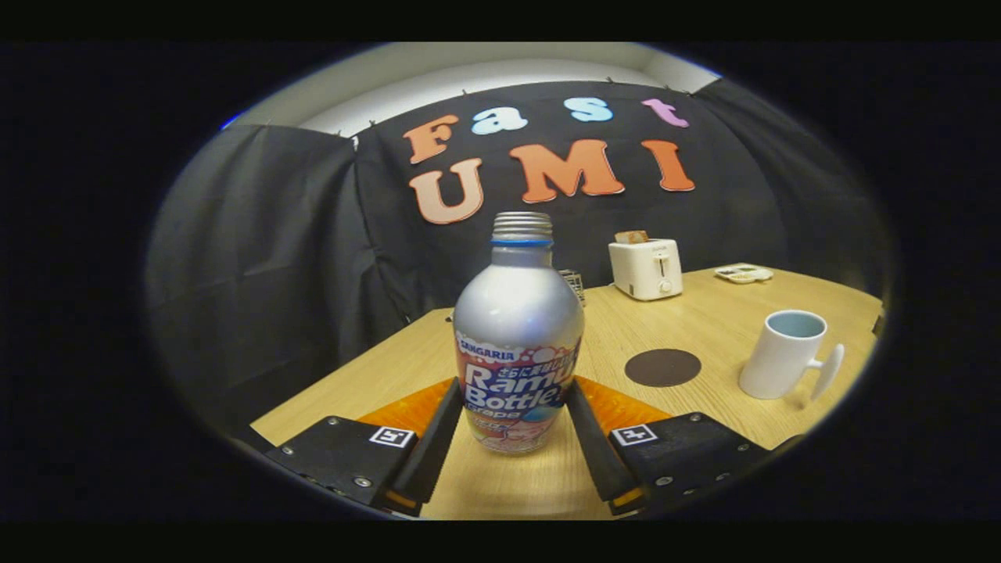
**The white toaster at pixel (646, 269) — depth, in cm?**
53.3 centimetres

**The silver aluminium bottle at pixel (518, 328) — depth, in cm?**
10.0 centimetres

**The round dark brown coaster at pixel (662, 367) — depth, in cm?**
27.7 centimetres

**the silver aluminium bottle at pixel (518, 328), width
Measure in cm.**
5.8 centimetres

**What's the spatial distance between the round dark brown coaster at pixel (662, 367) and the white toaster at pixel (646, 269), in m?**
0.332 metres

